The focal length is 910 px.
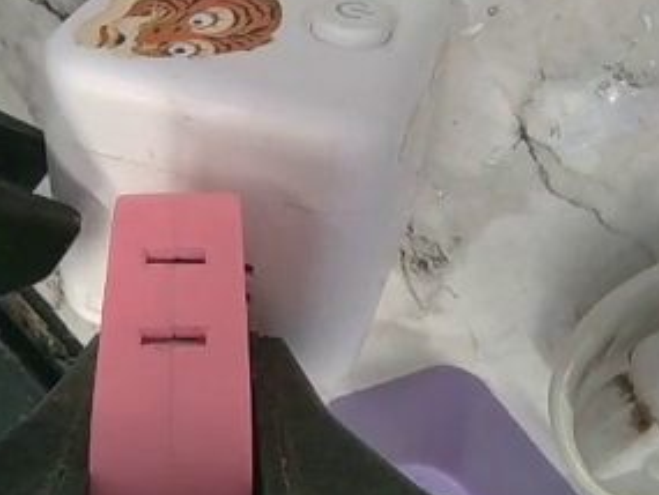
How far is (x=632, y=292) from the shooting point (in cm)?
18.2

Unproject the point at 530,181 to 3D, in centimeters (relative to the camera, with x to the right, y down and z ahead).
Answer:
(4.0, -1.3, 18.7)

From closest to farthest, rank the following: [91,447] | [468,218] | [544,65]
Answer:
[91,447] < [544,65] < [468,218]

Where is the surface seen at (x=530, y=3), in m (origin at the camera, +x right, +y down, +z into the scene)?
(0.035, -0.043, 0.164)

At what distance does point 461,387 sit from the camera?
0.221 m

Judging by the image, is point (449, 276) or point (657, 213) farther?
point (449, 276)

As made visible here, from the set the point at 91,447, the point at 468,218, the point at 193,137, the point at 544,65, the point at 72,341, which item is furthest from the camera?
the point at 72,341

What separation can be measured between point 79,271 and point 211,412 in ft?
0.226

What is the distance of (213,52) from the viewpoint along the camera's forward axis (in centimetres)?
13.2

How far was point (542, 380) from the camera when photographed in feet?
0.722

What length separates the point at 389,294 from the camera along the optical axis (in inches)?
8.54

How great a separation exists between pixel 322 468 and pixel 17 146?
0.083 metres

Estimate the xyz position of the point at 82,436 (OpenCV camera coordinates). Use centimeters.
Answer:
(-2.7, 2.1, 9.7)

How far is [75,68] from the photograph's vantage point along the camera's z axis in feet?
0.427

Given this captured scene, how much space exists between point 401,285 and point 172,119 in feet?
0.321

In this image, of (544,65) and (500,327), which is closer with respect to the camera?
(544,65)

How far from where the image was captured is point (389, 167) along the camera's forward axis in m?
0.127

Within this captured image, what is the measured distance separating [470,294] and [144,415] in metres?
0.126

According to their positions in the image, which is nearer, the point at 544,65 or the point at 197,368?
the point at 197,368

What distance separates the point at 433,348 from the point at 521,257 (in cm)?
3.6

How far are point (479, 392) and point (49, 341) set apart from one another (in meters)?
0.135

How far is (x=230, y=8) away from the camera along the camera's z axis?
14.3cm

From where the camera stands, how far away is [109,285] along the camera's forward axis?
106mm
